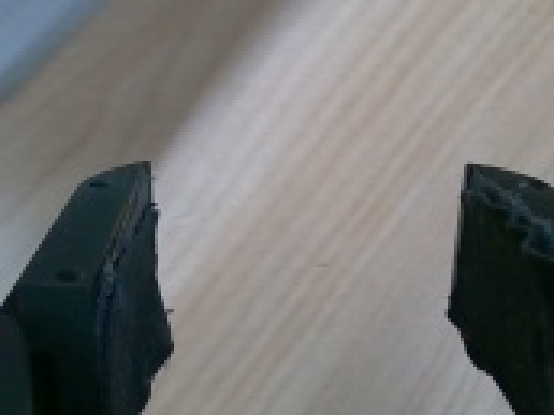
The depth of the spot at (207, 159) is 18.1 centimetres.
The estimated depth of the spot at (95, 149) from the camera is 17.5 centimetres.
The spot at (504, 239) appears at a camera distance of 9.1 centimetres.
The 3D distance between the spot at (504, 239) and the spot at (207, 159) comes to 10.4 centimetres.
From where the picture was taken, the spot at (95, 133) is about 17.6 centimetres away.
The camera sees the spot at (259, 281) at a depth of 17.8 centimetres.
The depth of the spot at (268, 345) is 17.5 centimetres.
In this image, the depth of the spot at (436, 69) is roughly 20.3 centimetres.
